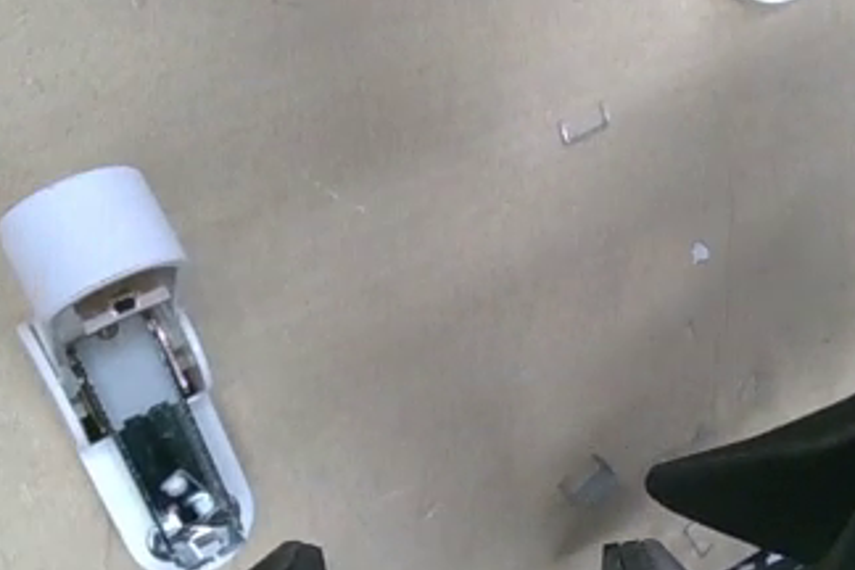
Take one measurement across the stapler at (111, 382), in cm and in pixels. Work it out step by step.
True span ≈ 2.8 cm
Opposite edges: (51, 399), (203, 357)
Span in pixels = sqrt((203 - 51)^2 + (399 - 357)^2) = 158 px
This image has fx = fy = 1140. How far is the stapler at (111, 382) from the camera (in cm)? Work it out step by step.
Distance from the camera = focal length * true span / span in pixels = 1140 * 2.8 / 158 = 20.2 cm
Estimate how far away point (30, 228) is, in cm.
15.2
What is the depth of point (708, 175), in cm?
29.2
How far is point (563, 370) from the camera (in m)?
0.284
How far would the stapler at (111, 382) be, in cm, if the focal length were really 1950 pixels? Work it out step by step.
Distance from the camera = focal length * true span / span in pixels = 1950 * 2.8 / 158 = 34.6 cm
